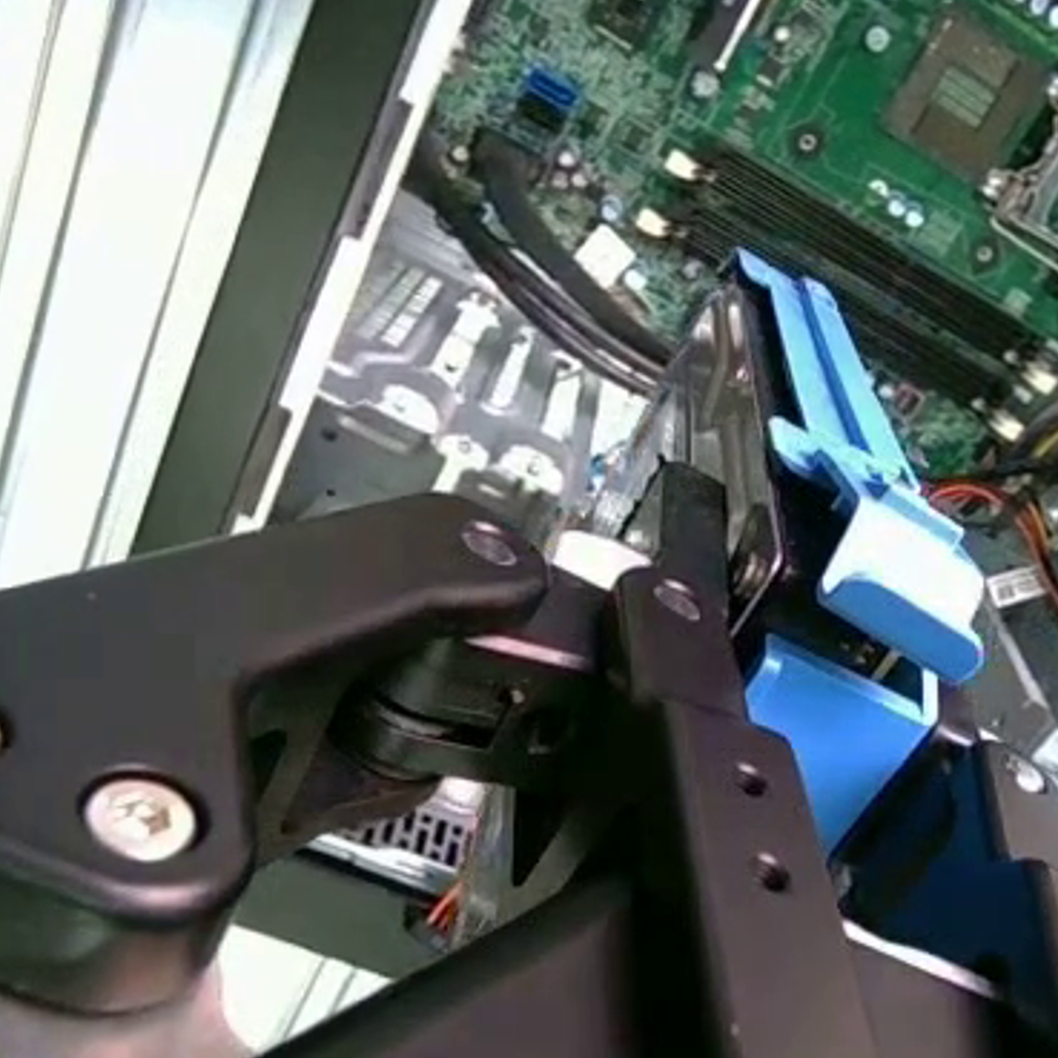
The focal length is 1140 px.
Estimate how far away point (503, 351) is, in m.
0.369
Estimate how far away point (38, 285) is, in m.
0.416
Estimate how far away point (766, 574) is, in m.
0.133
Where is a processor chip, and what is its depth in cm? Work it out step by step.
Location: (970, 93)
Endpoints: (916, 64), (1019, 133)
Size in pixels = √((1019 − 916)² + (133 − 64)²) = 124 px
Real size ≈ 4.1 cm
Depth = focal length × real size ÷ size in pixels = 1140 × 4.1 ÷ 124 = 37.7 cm
